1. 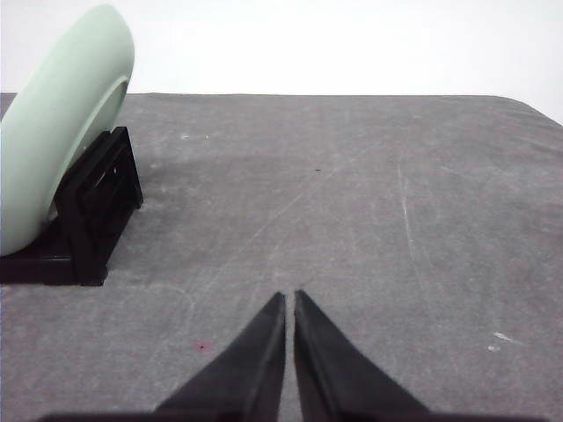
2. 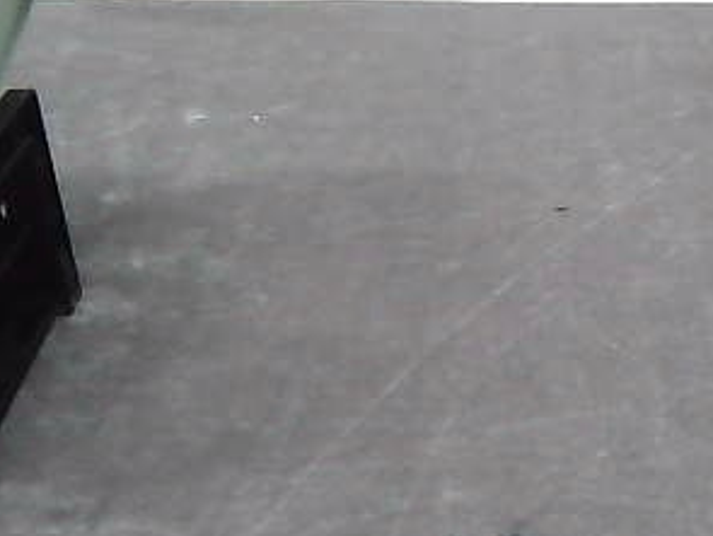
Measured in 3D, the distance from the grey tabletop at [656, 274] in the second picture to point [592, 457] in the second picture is 4.3 inches.
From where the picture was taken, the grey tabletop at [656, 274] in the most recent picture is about 15.6 inches away.
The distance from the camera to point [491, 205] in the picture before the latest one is 15.5 inches.
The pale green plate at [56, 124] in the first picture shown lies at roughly 8.4 inches from the camera.
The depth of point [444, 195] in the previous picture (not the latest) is 16.0 inches.
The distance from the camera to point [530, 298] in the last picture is 15.2 inches.
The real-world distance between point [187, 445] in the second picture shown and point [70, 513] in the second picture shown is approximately 1.5 inches.
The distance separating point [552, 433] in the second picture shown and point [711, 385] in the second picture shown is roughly 2.3 inches.
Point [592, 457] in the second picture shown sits 12.2 inches from the camera.
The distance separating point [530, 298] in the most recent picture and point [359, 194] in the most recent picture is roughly 4.1 inches.
